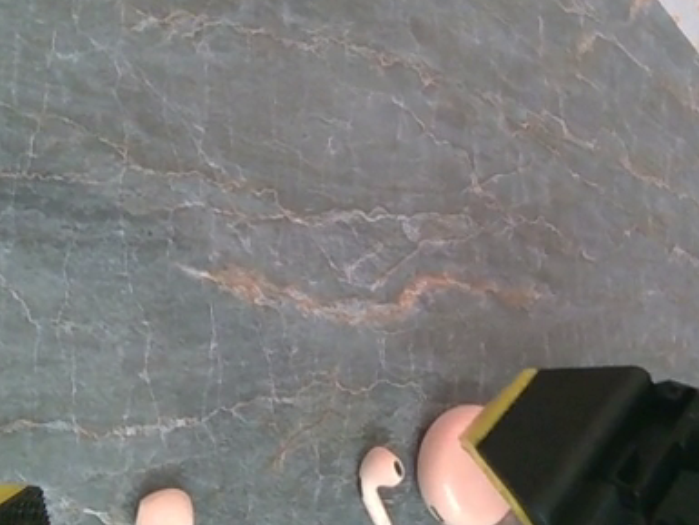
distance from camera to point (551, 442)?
21.1 cm
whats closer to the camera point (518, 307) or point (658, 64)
point (518, 307)
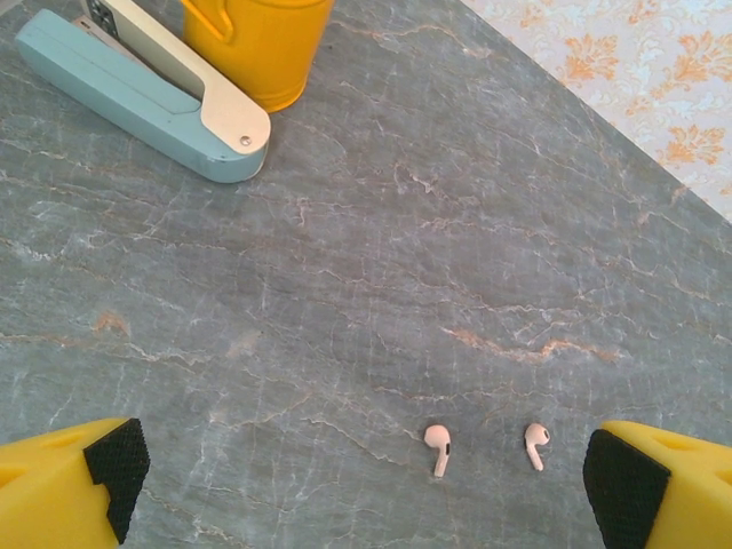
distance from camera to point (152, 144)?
28.8 cm
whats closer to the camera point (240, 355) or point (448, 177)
point (240, 355)
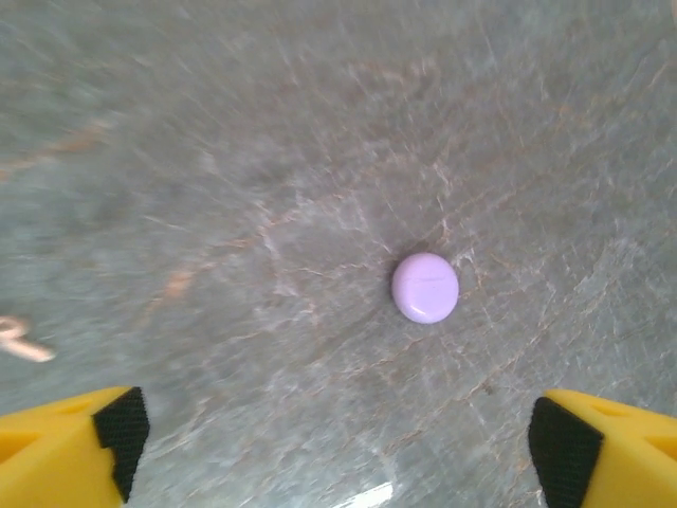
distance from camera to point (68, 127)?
24.0 cm
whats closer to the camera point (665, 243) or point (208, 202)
point (208, 202)
